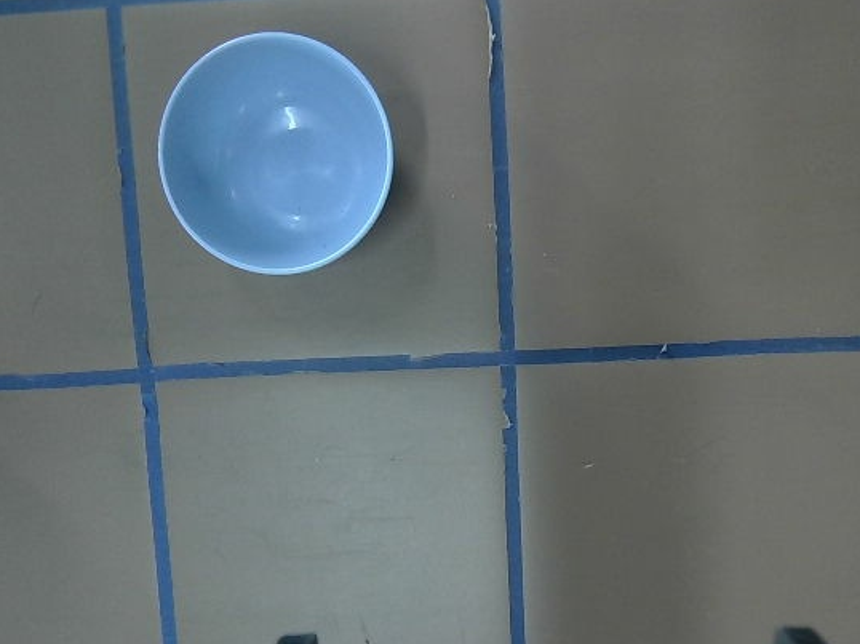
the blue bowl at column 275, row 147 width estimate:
134mm
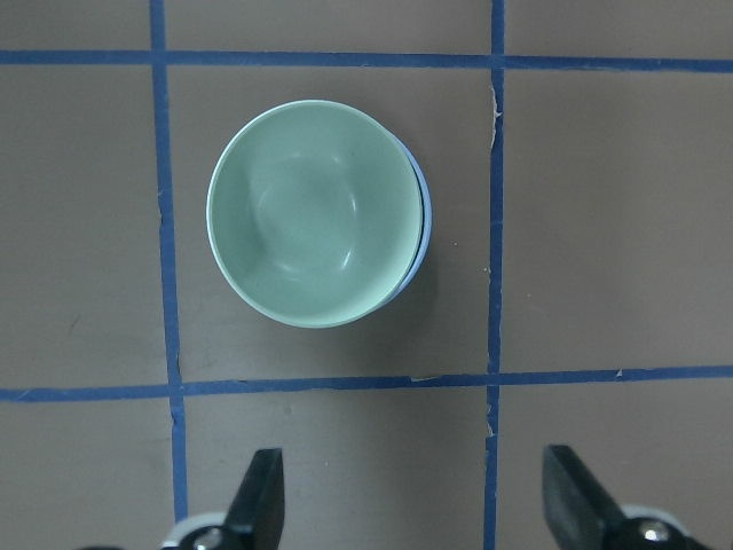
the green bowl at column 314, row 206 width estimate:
134mm
